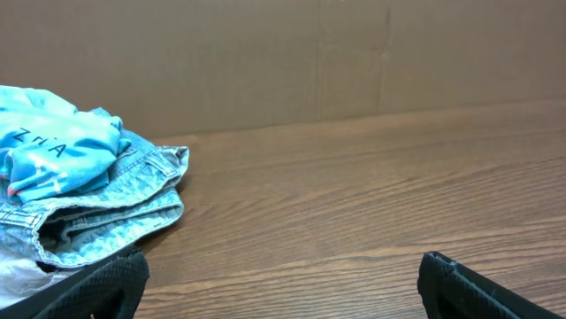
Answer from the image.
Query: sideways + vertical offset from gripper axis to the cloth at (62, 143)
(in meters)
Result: 0.229m to the left, 0.041m down.
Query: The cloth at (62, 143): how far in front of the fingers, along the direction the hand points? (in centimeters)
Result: 20.0cm.
